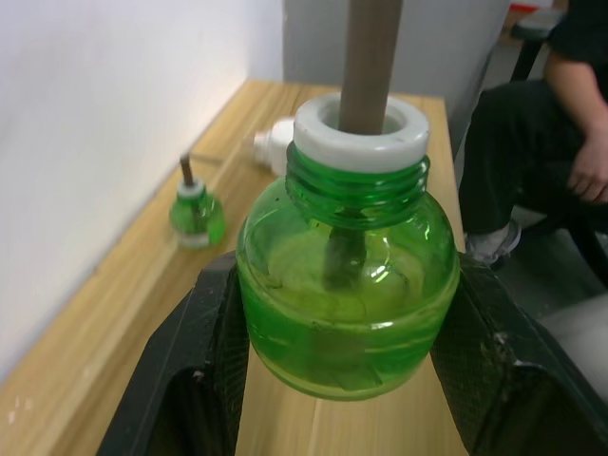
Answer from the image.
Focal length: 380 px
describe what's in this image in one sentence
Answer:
A black gripper holds a green translucent bottle with a white collar and a brown stick in its neck above a wooden surface, with a similar green bottle and a white object behind it and a seated person at the right.
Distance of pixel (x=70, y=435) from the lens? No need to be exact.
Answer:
approximately 21 cm
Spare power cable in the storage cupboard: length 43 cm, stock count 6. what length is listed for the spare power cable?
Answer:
The spare power cable is listed as 43 cm long.
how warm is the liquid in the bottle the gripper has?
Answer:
I can't tell the liquid's temperature from a photo.
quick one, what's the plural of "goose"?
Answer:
The plural of "goose" is "geese".
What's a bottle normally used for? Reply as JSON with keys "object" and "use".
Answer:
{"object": "bottle", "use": "holding liquid"}
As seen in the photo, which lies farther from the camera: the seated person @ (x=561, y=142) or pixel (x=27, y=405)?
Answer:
the seated person @ (x=561, y=142)
